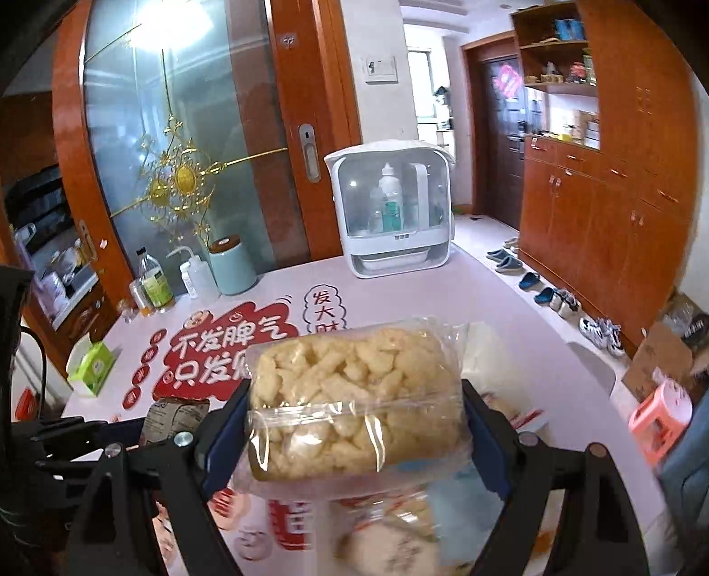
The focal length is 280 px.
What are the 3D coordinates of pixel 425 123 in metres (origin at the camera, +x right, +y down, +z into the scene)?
(0.831, -1.967, 2.784)

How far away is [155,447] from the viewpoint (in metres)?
0.059

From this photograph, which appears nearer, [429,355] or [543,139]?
[429,355]

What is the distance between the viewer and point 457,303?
0.517 metres

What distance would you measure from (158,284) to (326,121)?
0.616 m

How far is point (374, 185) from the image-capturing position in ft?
1.840

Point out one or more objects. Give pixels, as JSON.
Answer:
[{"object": "pink stool", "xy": [661, 420]}]

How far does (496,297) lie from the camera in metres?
0.514

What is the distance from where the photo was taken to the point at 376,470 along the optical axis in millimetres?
79

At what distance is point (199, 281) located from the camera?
0.633 meters

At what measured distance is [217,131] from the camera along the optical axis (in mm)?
570

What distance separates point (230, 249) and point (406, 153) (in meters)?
0.458

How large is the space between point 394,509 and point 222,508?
0.217m

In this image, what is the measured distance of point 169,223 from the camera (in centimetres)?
65.4

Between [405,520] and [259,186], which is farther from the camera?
[259,186]

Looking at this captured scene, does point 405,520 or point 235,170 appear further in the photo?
point 235,170

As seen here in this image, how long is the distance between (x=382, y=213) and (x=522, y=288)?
1.575 m

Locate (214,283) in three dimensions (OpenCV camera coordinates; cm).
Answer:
(-36.9, -1.6, 66.4)
